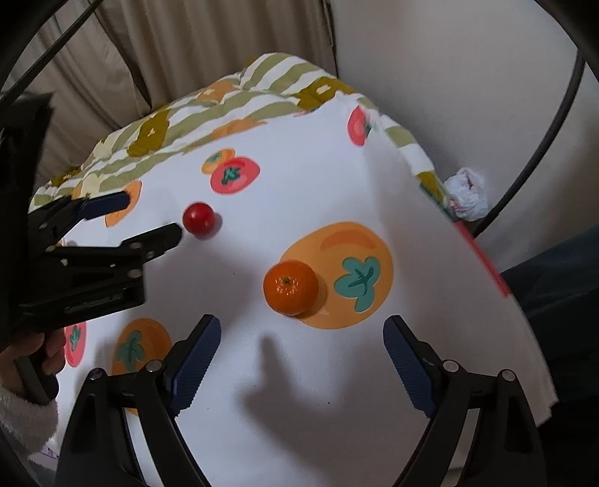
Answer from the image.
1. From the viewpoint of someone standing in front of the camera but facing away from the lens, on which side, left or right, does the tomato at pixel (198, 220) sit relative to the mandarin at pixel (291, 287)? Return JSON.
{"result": "left"}
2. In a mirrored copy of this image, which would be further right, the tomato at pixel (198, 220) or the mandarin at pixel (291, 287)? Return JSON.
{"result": "the tomato"}
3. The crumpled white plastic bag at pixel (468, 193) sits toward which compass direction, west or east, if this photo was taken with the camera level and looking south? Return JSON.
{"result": "west"}
